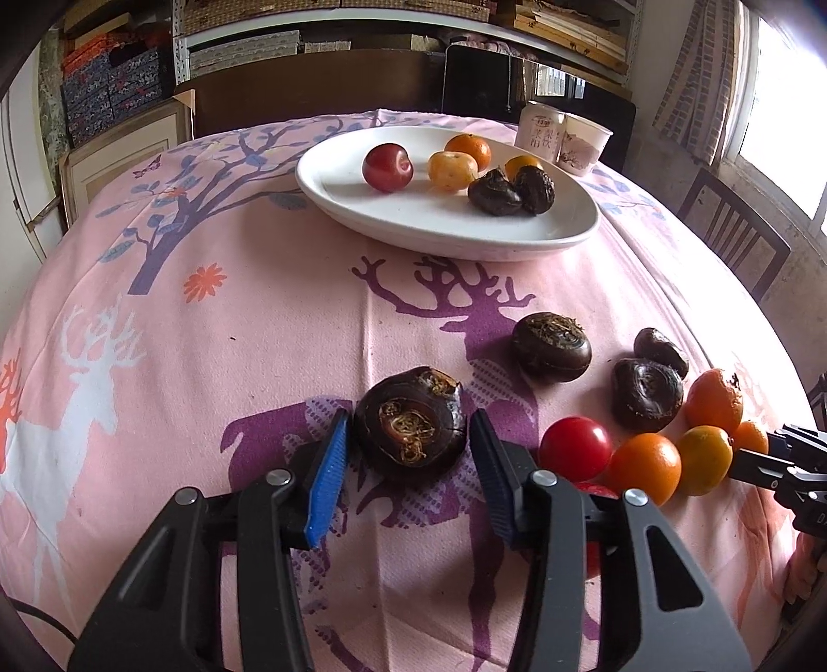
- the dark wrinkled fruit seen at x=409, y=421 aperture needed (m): 0.041
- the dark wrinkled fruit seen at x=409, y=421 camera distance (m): 0.109
